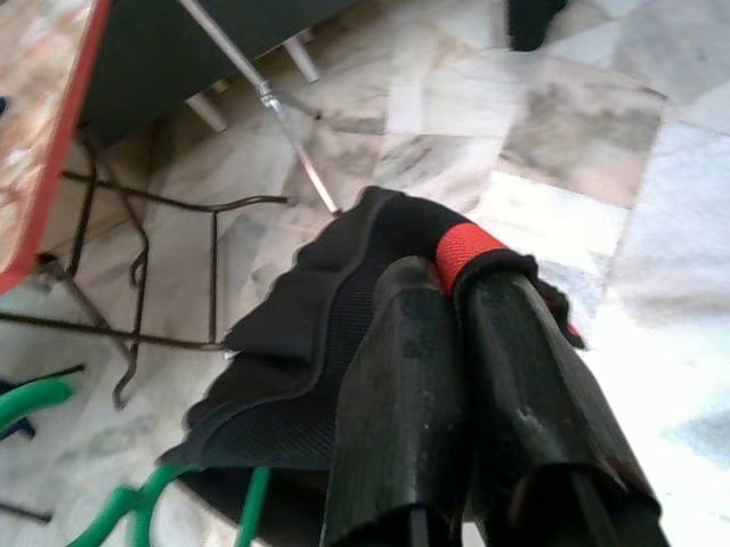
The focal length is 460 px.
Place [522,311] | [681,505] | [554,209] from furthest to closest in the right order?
[554,209] → [681,505] → [522,311]

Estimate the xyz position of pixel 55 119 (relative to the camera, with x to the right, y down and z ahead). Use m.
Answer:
(-0.359, -0.176, 0.525)

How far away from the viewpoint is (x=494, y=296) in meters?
0.067

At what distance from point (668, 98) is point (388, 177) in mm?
617

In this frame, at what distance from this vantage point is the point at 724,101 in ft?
2.896

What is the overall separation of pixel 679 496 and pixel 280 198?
1030mm

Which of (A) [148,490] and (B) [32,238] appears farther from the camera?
(B) [32,238]

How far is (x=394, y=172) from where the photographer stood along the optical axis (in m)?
1.150

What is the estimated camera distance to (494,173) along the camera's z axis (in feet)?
3.360

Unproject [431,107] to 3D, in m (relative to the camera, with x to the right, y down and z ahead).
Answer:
(0.172, -0.424, 1.186)

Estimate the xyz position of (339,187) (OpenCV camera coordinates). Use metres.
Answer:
(-0.069, -0.221, 1.213)

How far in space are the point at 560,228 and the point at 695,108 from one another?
1.162ft

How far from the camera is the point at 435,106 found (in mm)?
1182

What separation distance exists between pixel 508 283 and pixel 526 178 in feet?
3.255

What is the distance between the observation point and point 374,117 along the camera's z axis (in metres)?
1.260

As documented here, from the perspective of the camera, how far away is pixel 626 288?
823 mm

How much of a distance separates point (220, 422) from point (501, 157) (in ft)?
3.368

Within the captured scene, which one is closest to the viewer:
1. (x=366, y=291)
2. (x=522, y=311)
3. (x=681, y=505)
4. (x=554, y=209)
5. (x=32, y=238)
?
(x=522, y=311)

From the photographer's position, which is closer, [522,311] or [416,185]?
[522,311]

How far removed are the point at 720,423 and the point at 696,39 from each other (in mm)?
780

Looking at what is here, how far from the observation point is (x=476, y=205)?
101.1 centimetres

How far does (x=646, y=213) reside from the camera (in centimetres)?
85.9

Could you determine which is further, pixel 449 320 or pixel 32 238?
pixel 32 238
